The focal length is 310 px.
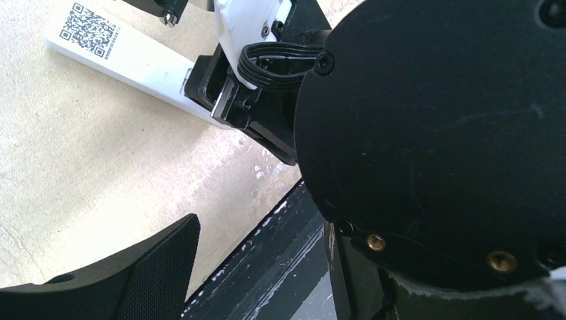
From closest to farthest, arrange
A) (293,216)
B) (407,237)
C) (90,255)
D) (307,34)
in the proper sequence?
(407,237) < (307,34) < (90,255) < (293,216)

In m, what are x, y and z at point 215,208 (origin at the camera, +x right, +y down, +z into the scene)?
(-0.064, 0.046, 0.288)

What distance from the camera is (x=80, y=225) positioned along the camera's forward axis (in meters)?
0.226

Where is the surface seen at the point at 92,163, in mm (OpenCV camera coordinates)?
(-143, 2, 228)

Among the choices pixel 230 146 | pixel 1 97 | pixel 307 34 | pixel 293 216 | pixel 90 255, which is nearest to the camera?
pixel 307 34

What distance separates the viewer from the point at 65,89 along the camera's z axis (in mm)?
215

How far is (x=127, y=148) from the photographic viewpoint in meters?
0.241

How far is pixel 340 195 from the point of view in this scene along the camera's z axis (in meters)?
0.065

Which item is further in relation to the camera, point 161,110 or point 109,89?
point 161,110

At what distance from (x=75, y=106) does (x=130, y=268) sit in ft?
0.625

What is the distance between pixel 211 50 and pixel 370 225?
0.251 metres

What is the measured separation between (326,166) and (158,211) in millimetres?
228

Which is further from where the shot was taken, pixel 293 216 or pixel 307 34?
pixel 293 216

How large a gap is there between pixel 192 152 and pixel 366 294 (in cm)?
21.5

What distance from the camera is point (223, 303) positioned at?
0.297 m

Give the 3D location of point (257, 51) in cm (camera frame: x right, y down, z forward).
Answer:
(-1.1, -4.4, 12.6)

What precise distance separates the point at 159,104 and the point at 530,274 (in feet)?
0.840

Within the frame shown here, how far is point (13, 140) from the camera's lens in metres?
0.201

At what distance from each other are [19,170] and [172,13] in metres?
0.185

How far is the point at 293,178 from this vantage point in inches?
13.30

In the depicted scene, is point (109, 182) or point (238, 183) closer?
point (109, 182)

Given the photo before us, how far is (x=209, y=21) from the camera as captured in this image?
27.0cm

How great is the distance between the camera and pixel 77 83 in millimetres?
219
